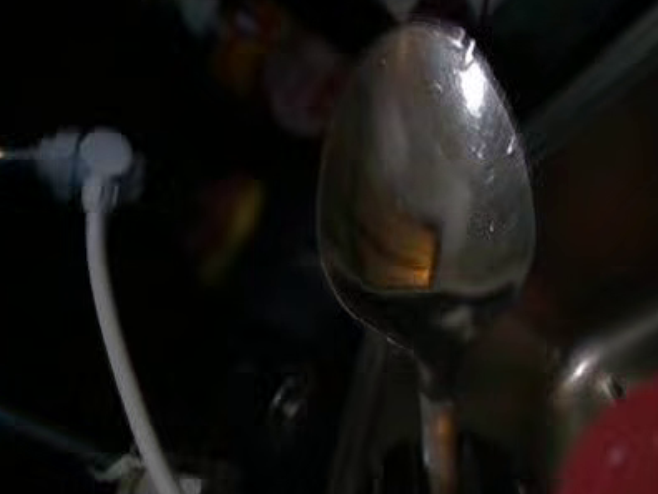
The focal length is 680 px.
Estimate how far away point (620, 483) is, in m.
0.505
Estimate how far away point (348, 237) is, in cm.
12.8
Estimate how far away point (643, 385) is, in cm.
53.1
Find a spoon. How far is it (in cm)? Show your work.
Location: (426, 212)
Edges: (338, 296), (514, 296)
Span in the image = 514 - 338 = 176 px
Actual span ≈ 3.3 cm
Distance = focal length · actual span / span in the image = 680 · 3.3 / 176 = 12.8 cm
